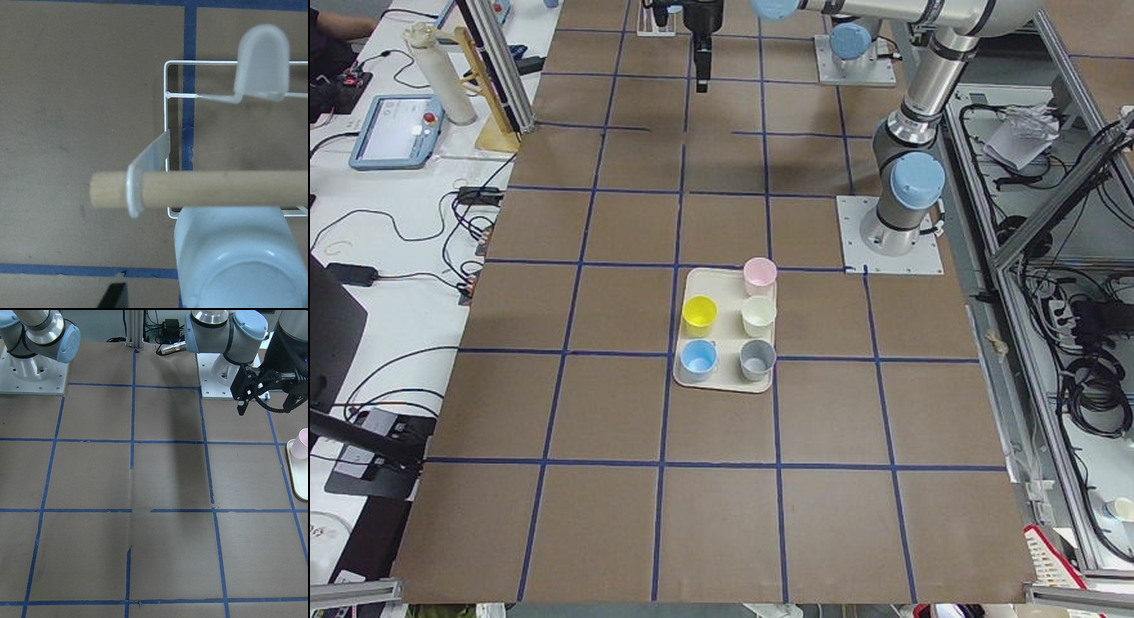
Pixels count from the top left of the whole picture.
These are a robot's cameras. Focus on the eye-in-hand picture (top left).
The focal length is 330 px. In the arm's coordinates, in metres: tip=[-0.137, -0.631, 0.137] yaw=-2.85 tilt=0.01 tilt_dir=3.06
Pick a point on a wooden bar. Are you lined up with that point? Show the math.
Wooden bar: pixel (257, 188)
Spot straight below the gripper: (226, 288)
Offset right in the picture ≈ 0.009 m
Offset up in the picture ≈ 0.056 m
Picture right, in the arm's axes = (cos(yaw), sin(yaw)) = (cos(-2.85), sin(-2.85)) = (-0.958, -0.287)
Picture up, in the arm's axes = (-sin(yaw), cos(yaw)) = (0.287, -0.958)
Move = offset right * picture right + offset up * picture up = 0.009 * (-0.958, -0.287) + 0.056 * (0.287, -0.958) = (0.007, -0.056) m
New position = tip + move = (-0.137, -0.631) + (0.007, -0.056) = (-0.130, -0.687) m
Length of the move = sqrt(0.007^2 + (-0.056)^2) = 0.056 m
Lined up (within 0.02 m)? 0.056 >= 0.02, so no
